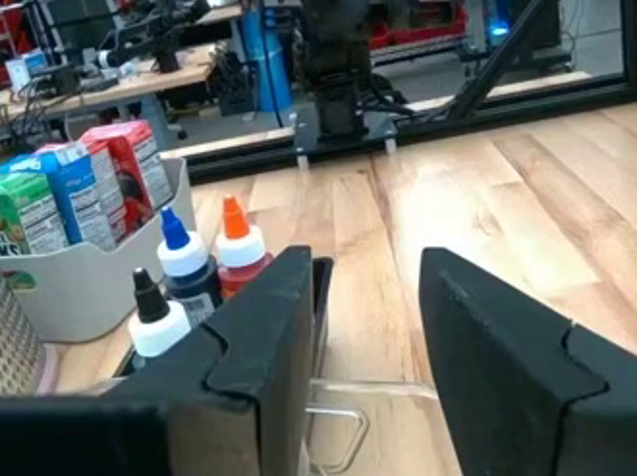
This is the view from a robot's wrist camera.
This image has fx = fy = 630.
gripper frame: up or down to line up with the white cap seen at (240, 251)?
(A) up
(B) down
B

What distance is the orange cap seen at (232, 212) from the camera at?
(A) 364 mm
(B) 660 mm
A

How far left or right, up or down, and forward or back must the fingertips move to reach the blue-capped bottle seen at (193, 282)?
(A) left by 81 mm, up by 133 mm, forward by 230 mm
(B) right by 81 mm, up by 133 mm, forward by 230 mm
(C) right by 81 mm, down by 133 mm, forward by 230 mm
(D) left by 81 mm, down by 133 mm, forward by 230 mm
D

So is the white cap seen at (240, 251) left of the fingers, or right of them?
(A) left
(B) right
A

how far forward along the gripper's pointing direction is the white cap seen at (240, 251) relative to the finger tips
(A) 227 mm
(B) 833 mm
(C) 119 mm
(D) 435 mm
A

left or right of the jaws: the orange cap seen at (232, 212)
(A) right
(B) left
B

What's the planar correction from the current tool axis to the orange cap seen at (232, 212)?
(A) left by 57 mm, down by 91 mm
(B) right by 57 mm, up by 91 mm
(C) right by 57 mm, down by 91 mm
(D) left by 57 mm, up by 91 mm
A

